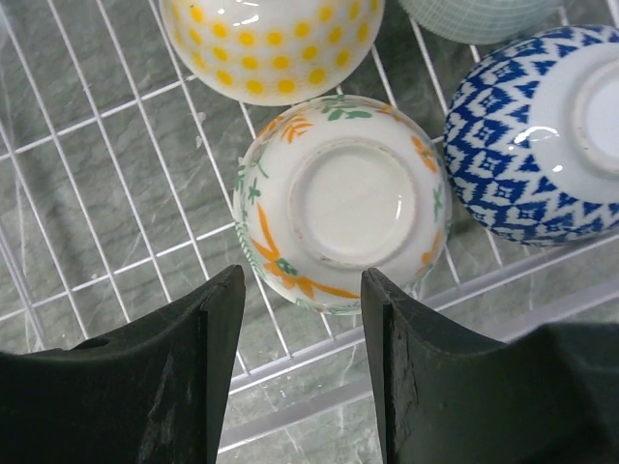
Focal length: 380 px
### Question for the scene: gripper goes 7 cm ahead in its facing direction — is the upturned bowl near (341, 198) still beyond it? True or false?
False.

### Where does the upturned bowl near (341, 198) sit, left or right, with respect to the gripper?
Right.

